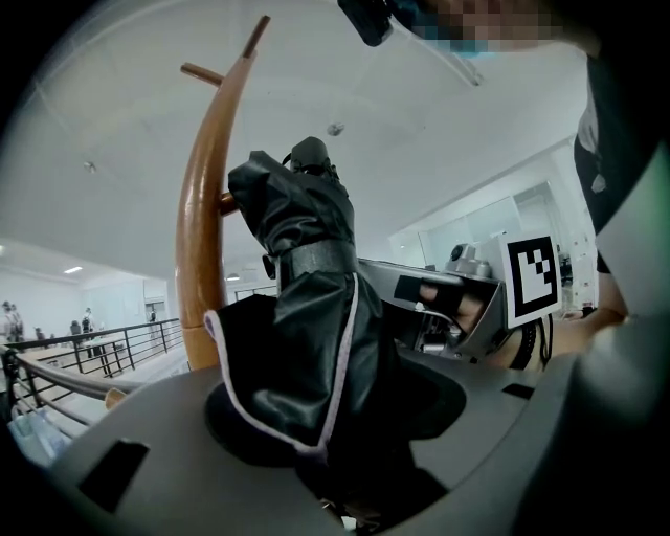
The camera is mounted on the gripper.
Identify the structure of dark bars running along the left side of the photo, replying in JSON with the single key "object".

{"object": "railing"}

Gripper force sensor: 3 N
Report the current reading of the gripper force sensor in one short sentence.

The gripper force sensor reads 3 N.

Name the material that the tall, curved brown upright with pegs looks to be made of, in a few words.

Polished wood

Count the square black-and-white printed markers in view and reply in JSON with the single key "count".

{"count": 1}

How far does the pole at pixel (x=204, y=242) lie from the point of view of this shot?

It's 0.3 ft away.

